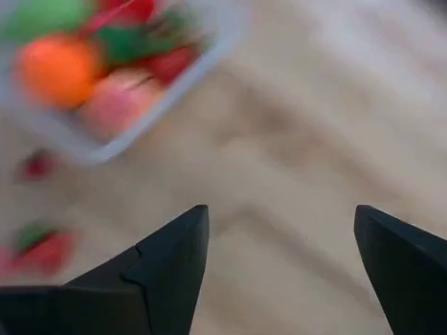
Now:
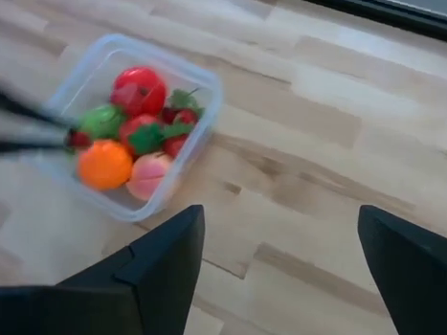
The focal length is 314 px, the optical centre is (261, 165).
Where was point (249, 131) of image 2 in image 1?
[257, 74]
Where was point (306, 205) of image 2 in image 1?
[306, 172]
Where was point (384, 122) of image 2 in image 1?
[400, 102]
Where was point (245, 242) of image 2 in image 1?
[233, 200]
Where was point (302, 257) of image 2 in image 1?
[292, 227]
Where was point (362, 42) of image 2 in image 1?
[396, 6]
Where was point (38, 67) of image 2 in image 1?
out of view
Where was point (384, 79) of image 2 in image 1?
[409, 55]
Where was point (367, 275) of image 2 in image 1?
[352, 254]
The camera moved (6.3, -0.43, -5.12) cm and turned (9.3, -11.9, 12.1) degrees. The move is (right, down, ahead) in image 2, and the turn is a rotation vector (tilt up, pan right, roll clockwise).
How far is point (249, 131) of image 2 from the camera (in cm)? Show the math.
Same point in image 1: (257, 74)
Lens distortion: small
With the camera's turn undone = (257, 74) rotated by (-9.3, 11.9, -12.1) degrees = (308, 122)
Parallax in x = 308 − 249 = 59 px
Pixels from centre = 308 − 261 = 47 px
Depth = (focal length × move right − pixels from centre × move ahead) / parallax = (314 × 6.3 − 47 × (-5.12)) / 59 = (1978.2 − (-240.64)) / 59 = 2218.84 / 59 = 37.6 cm
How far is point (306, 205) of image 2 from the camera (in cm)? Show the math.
Same point in image 1: (306, 172)
Lens distortion: small
With the camera's turn undone = (306, 172) rotated by (-9.3, 11.9, -12.1) degrees = (383, 208)
Parallax in x = 383 − 306 = 77 px
Pixels from centre = 383 − 261 = 122 px
Depth = (focal length × move right − pixels from centre × move ahead) / parallax = (314 × 6.3 − 122 × (-5.12)) / 77 = (1978.2 − (-624.64)) / 77 = 2602.84 / 77 = 33.8 cm
